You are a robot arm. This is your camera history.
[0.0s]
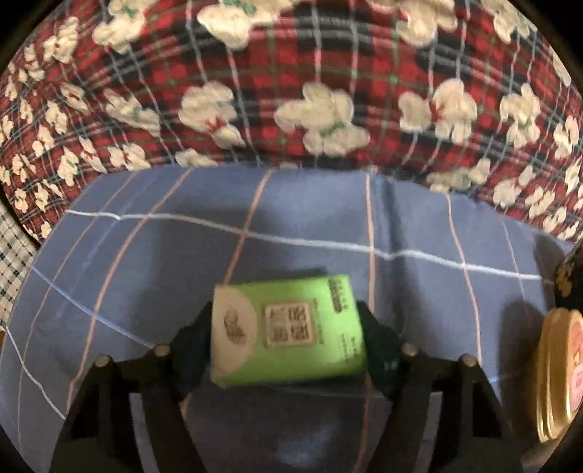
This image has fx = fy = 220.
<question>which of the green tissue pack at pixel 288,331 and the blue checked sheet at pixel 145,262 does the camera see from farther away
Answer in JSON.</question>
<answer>{"estimate": "blue checked sheet"}</answer>
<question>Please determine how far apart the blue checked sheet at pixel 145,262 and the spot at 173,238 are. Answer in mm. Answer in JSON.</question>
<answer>{"estimate_mm": 27}</answer>
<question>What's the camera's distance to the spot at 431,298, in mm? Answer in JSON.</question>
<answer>{"estimate_mm": 122}</answer>
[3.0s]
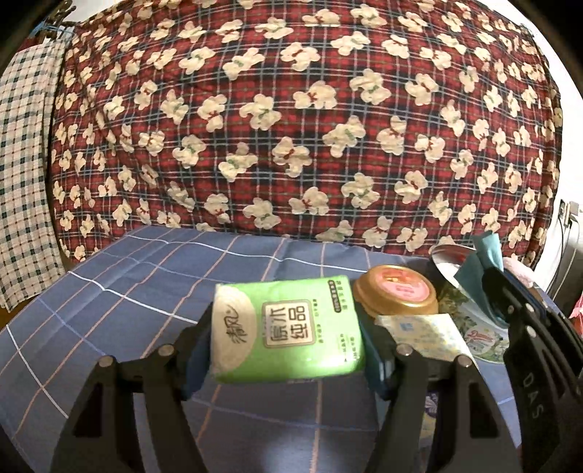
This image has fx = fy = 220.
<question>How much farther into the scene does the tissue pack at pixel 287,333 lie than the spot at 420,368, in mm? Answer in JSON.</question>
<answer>{"estimate_mm": 29}</answer>
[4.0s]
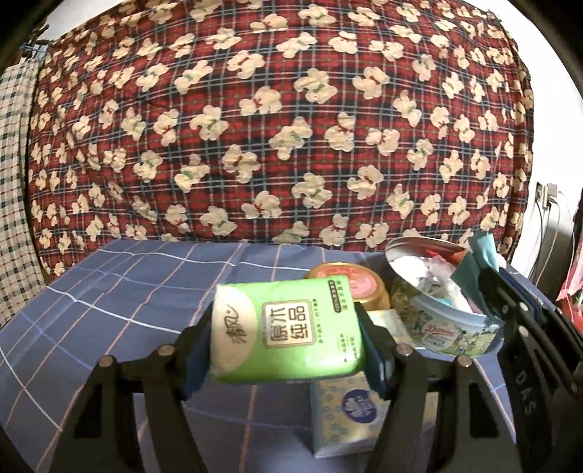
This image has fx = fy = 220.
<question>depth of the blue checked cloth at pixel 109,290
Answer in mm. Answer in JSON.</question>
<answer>{"estimate_mm": 281}</answer>
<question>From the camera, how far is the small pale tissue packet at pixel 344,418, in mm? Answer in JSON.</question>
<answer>{"estimate_mm": 105}</answer>
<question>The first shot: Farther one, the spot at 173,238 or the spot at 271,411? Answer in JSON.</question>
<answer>{"estimate": "spot at 173,238"}</answer>
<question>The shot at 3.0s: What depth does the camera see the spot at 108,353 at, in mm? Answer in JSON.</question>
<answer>{"estimate_mm": 165}</answer>
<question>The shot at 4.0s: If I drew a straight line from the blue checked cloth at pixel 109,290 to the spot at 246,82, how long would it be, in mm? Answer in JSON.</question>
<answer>{"estimate_mm": 439}</answer>
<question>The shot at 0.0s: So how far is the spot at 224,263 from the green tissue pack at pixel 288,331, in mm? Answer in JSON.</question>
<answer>{"estimate_mm": 69}</answer>
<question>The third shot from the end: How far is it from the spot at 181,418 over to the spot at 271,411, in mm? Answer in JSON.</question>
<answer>{"estimate_mm": 58}</answer>
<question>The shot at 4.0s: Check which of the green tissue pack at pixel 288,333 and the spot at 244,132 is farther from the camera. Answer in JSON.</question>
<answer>{"estimate": "spot at 244,132"}</answer>
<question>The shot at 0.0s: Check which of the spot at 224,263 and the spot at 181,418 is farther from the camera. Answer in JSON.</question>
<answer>{"estimate": "spot at 224,263"}</answer>
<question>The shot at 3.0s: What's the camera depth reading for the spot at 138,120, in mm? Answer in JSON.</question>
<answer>{"estimate_mm": 364}</answer>
